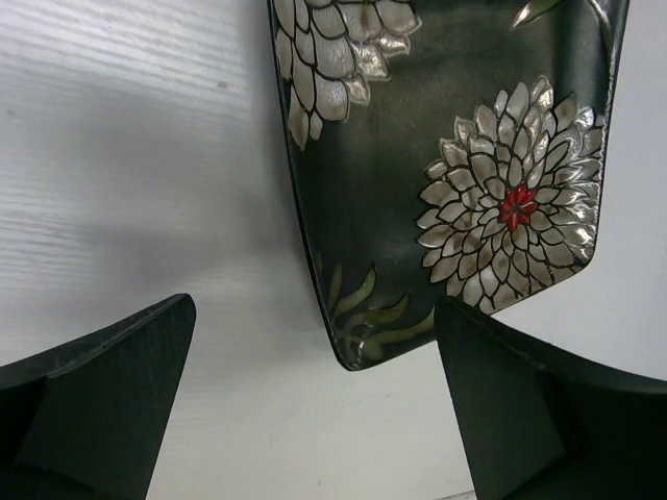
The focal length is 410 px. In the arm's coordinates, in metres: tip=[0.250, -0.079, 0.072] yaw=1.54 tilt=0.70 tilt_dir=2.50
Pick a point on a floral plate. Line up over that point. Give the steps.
Floral plate: at (448, 122)
Where the gripper would land: (267, 257)
Error right in the picture ≈ 0.095 m
Error up in the picture ≈ 0.063 m
Picture right, in the arm's axes = (cos(yaw), sin(yaw)) = (cos(1.54), sin(1.54)) = (0.031, 1.000)
Picture up, in the arm's axes = (-sin(yaw), cos(yaw)) = (-1.000, 0.031)
Move = error right * picture right + error up * picture up = 0.095 * (0.031, 1.000) + 0.063 * (-1.000, 0.031) = (-0.060, 0.097) m
Target = tip + move = (0.250, -0.079) + (-0.060, 0.097) = (0.190, 0.018) m
Distance to move = sqrt((-0.060)^2 + 0.097^2) = 0.114 m
Lined up before moving (within 0.02 m)? 0.114 >= 0.02, so no
